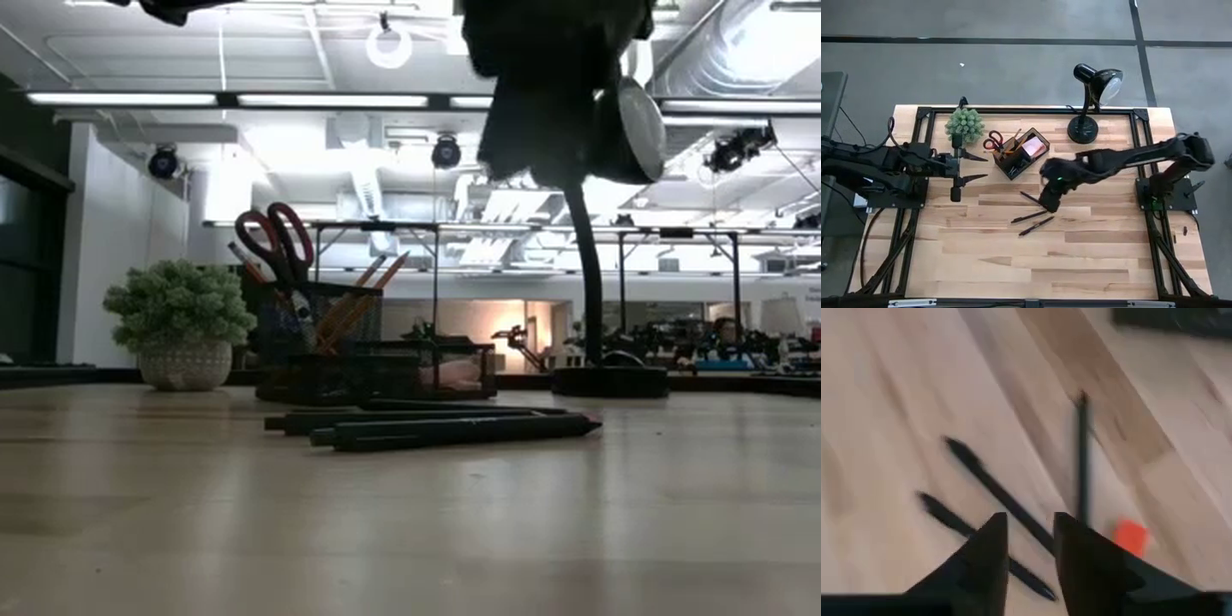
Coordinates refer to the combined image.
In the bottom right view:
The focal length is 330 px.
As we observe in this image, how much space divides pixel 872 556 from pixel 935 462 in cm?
10.7

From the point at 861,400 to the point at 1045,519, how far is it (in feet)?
0.718

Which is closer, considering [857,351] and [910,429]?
[910,429]

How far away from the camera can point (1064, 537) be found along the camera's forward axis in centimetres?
8.8

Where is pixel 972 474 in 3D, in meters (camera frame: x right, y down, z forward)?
(-0.046, 0.011, 0.272)

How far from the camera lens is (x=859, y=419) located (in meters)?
0.313

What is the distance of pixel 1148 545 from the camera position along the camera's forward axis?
0.753 ft

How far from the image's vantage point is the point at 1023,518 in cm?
25.1

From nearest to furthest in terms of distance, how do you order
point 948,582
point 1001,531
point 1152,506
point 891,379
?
point 948,582 → point 1001,531 → point 1152,506 → point 891,379

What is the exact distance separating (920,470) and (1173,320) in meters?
0.231

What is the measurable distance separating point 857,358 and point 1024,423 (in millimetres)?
196

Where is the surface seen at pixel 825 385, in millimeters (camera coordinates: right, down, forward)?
(-215, -82, 331)

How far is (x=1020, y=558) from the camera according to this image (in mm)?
252

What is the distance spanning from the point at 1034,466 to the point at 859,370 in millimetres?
211

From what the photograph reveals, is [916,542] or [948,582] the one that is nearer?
[948,582]

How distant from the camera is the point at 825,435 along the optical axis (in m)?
0.323

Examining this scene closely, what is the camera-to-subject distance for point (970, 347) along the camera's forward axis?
0.287 meters

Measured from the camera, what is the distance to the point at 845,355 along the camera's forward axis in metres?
0.328

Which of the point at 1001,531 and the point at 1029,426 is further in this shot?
the point at 1029,426

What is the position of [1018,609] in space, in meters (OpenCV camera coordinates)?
(-0.007, 0.114, 0.248)

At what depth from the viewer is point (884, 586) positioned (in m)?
0.282

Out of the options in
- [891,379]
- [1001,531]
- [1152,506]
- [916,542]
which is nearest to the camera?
[1001,531]

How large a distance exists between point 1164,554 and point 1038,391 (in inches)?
5.99
